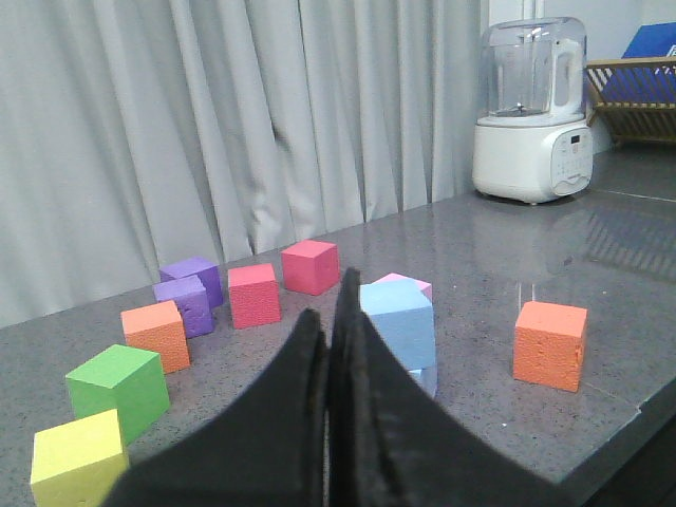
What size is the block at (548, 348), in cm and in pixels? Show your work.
Real size ≈ 8.1 cm
Endpoints: (543, 384), (555, 304)
Apparent size = sqrt((555 - 543)^2 + (384 - 304)^2) = 81 px
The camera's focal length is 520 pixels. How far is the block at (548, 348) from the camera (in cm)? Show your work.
Depth = focal length * real size / apparent size = 520 * 8.1 / 81 = 52.0 cm
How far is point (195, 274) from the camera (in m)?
0.709
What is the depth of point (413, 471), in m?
0.061
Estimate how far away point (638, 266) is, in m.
0.757
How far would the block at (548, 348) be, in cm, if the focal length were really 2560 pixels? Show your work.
Depth = focal length * real size / apparent size = 2560 * 8.1 / 81 = 256.0 cm
